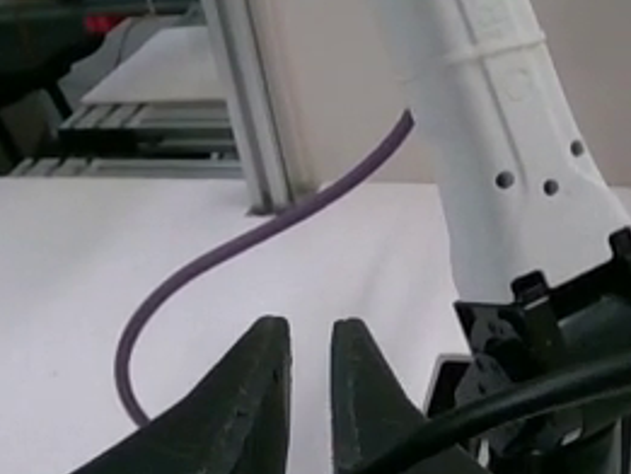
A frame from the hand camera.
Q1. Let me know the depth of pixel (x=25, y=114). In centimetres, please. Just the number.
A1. 206.2

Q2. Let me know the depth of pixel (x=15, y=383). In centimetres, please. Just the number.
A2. 63.4

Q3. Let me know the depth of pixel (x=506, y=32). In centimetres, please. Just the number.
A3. 36.5

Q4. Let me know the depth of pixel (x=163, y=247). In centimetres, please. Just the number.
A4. 74.1

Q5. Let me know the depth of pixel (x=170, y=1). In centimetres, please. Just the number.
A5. 124.0

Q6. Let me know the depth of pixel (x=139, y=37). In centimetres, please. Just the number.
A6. 139.2

